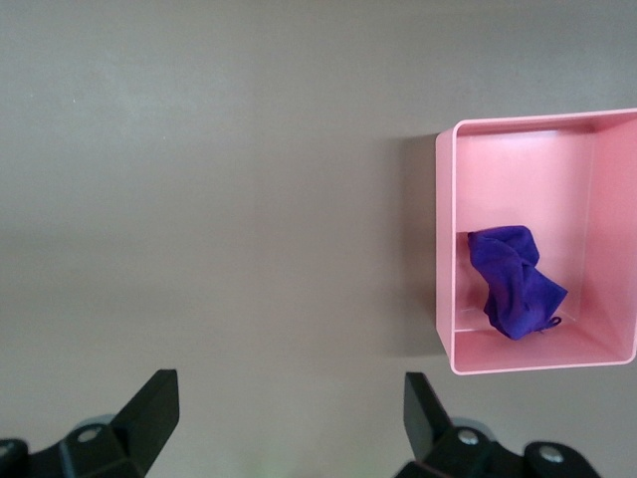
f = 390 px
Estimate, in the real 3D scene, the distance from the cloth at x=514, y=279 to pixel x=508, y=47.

311 millimeters

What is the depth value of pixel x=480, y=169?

541 millimeters

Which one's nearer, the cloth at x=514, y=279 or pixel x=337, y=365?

the cloth at x=514, y=279

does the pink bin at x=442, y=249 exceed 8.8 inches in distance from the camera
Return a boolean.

true

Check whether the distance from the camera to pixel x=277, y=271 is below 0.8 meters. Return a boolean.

true

